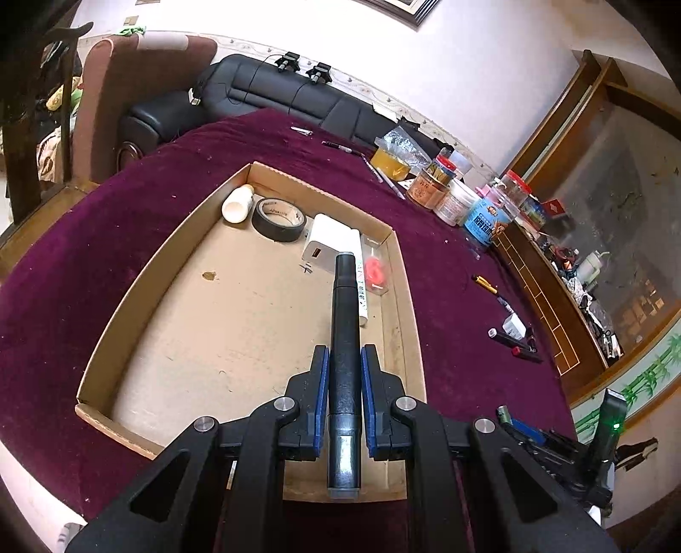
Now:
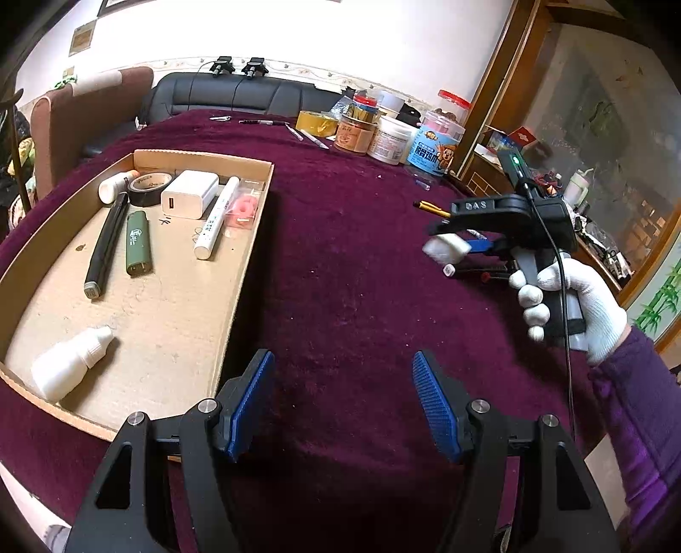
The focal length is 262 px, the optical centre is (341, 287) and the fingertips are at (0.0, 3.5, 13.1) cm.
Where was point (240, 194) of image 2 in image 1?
[367, 254]
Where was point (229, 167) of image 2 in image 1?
[353, 218]
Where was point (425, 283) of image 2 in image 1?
[485, 358]
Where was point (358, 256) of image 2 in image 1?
[448, 331]
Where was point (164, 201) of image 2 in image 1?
[306, 247]
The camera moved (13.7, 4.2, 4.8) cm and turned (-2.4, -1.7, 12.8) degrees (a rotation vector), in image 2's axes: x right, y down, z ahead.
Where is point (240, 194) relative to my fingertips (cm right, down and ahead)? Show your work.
Match in image 1: (367, 254)
Lens distortion: too large to triangulate
Depth ≈ 26.0 cm
Right of the camera ≈ -11.1 cm
Down from the camera ≈ -10.3 cm
From the fingertips = (right, down, depth) - fingertips = (-11.1, -10.3, 26.0) - (0.0, 3.5, 13.1) = (-11.1, -13.8, 12.9) cm
If I closed now, would that point be between the fingertips? no
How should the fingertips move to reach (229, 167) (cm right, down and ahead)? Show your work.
Match in image 1: (353, 218)
Lens distortion: too large to triangulate
Depth ≈ 26.8 cm
Right of the camera ≈ -13.4 cm
Down from the camera ≈ -14.4 cm
From the fingertips = (right, down, depth) - fingertips = (-13.4, -14.4, 26.8) - (0.0, 3.5, 13.1) = (-13.4, -17.9, 13.7) cm
If I closed now, would that point be between the fingertips? no
